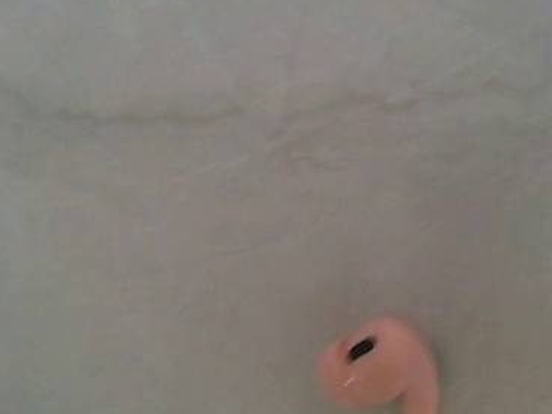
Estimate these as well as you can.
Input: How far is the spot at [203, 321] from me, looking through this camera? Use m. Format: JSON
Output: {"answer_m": 0.130}
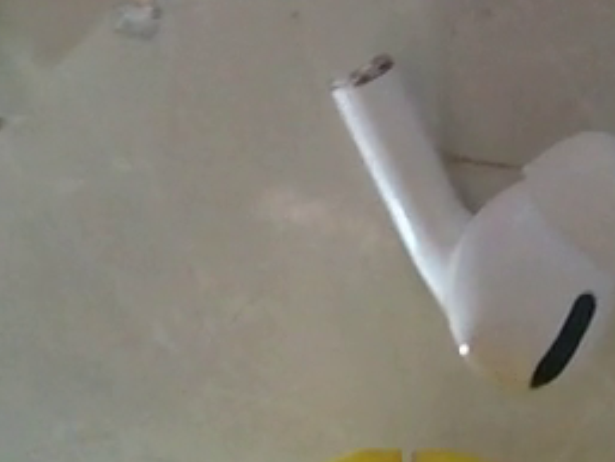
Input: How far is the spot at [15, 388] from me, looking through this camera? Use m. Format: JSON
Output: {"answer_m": 0.123}
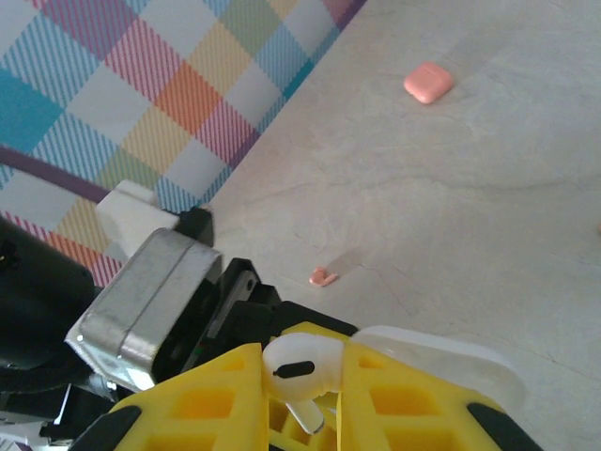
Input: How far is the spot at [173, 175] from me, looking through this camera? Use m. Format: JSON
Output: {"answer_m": 0.656}
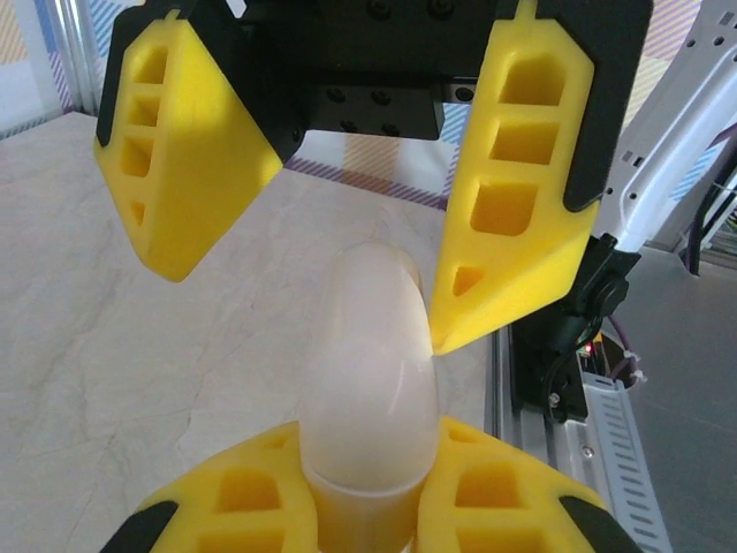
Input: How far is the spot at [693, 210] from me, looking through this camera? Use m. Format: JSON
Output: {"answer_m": 0.643}
